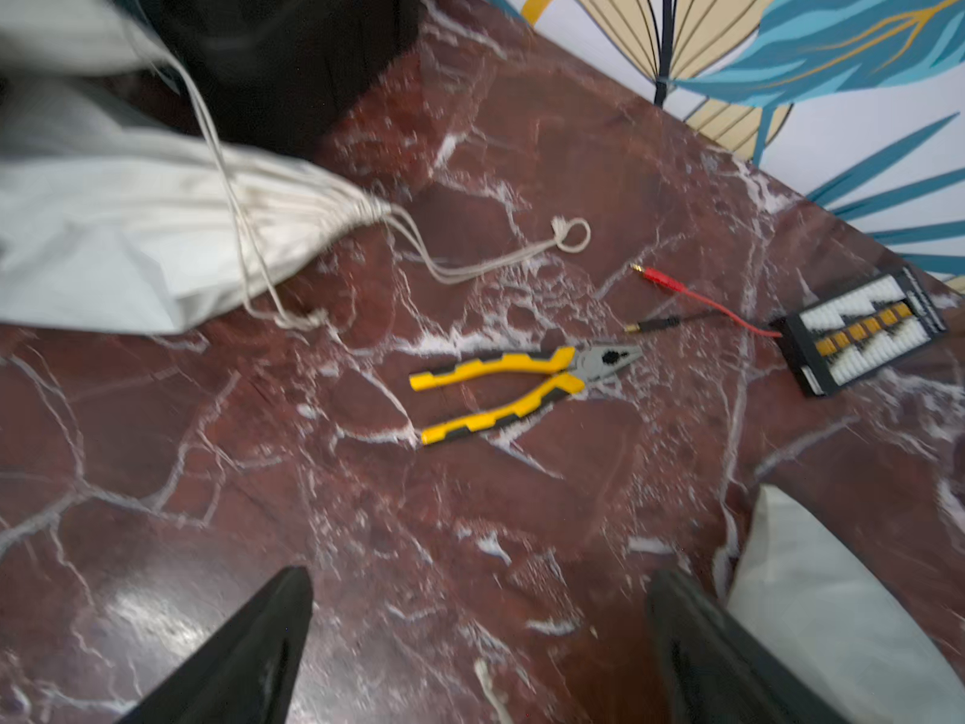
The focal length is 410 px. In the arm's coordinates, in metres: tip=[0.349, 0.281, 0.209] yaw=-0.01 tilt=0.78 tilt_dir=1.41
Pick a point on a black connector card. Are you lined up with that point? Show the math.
Black connector card: pixel (860, 333)
Where the gripper would land if it went straight down: (438, 525)
Error right in the picture ~ 0.340 m
Error up in the picture ~ 0.140 m
Picture right, in the arm's axes = (cos(yaw), sin(yaw)) = (cos(-0.01), sin(-0.01)) = (1.000, -0.010)
Picture up, in the arm's axes = (-sin(yaw), cos(yaw)) = (0.010, 1.000)
Move = error right * picture right + error up * picture up = 0.340 * (1.000, -0.010) + 0.140 * (0.010, 1.000) = (0.341, 0.137) m
New position = tip + move = (0.349, 0.281) + (0.341, 0.137) = (0.690, 0.418) m
Distance to move = sqrt(0.341**2 + 0.137**2) = 0.367 m
Lined up (within 0.02 m)? 0.367 >= 0.02, so no
